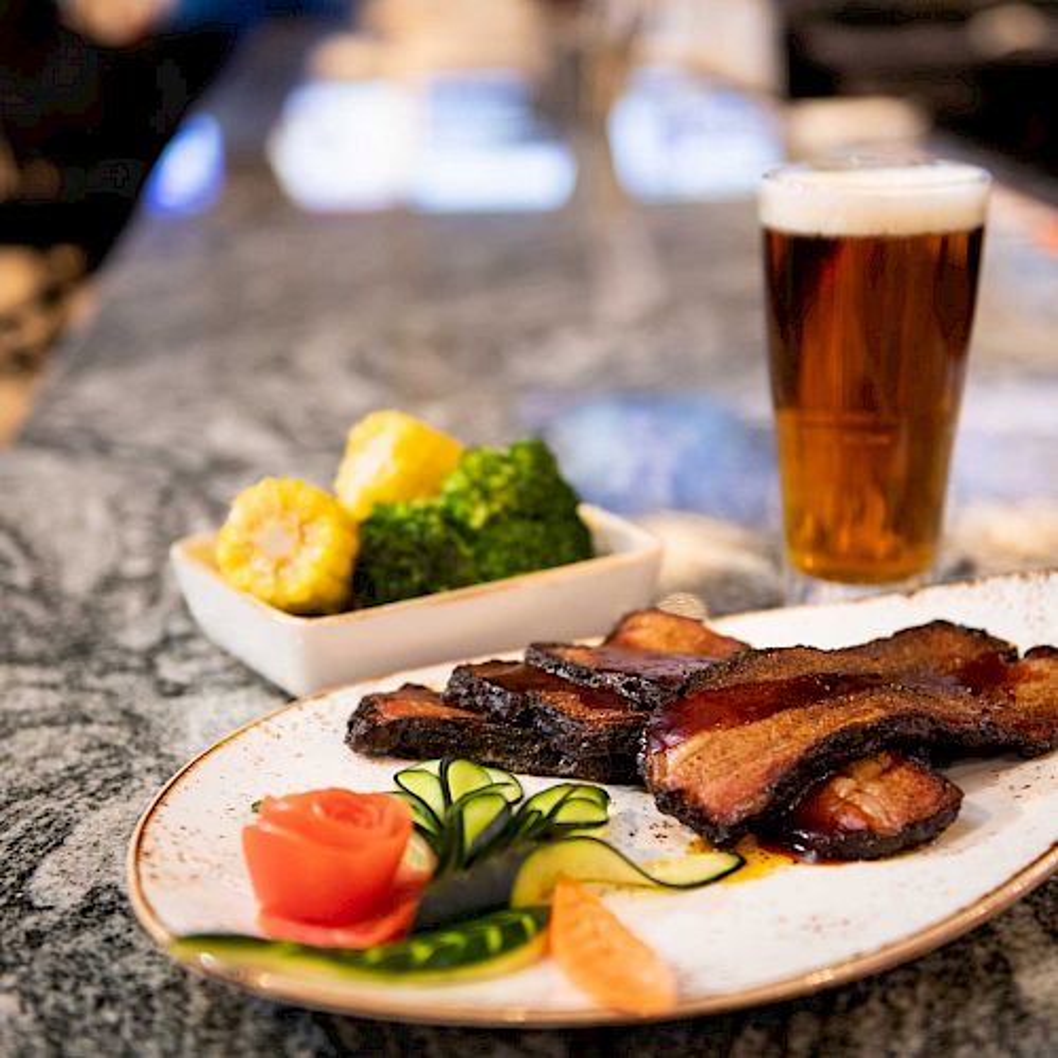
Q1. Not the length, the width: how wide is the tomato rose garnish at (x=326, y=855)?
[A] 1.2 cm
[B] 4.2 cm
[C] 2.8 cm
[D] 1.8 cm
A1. B

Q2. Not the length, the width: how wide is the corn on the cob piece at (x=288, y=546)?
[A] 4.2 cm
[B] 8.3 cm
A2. A

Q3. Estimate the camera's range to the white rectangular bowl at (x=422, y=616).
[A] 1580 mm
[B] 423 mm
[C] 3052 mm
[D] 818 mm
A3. D

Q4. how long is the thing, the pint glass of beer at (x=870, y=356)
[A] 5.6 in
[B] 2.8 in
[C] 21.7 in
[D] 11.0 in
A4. A

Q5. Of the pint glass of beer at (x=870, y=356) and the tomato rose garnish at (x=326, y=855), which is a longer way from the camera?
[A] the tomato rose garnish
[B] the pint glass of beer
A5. B

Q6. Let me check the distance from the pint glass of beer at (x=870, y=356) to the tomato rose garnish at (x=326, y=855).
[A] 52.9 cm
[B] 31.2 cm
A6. B

